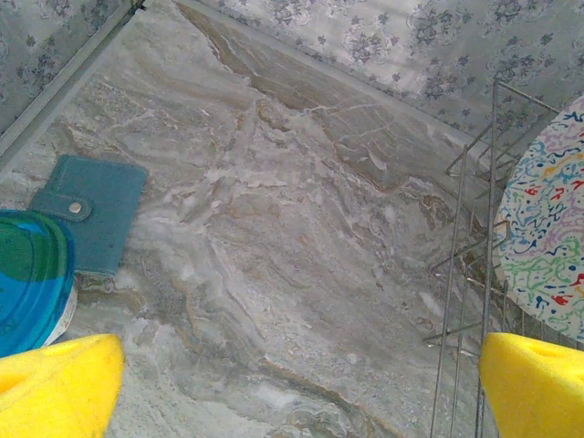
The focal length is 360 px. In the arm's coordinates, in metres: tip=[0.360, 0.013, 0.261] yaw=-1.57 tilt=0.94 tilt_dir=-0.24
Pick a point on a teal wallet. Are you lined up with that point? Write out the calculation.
Teal wallet: at (92, 195)
Where the gripper would land if lowered vertically: (214, 380)
Gap right in the image: about -0.124 m
Gap up in the image: about 0.147 m
Image right, in the arm's axes = (cos(yaw), sin(yaw)) = (cos(-1.57), sin(-1.57)) = (0.001, -1.000)
Image up, in the arm's axes = (-sin(yaw), cos(yaw)) = (1.000, 0.001)
Move = gap right * image right + gap up * image up = -0.124 * (0.001, -1.000) + 0.147 * (1.000, 0.001) = (0.147, 0.124) m
Target = tip + move = (0.360, 0.013) + (0.147, 0.124) = (0.507, 0.137) m
Distance to move = sqrt(0.147^2 + 0.124^2) = 0.192 m
Lined up (within 0.02 m)? 0.192 >= 0.02, so no
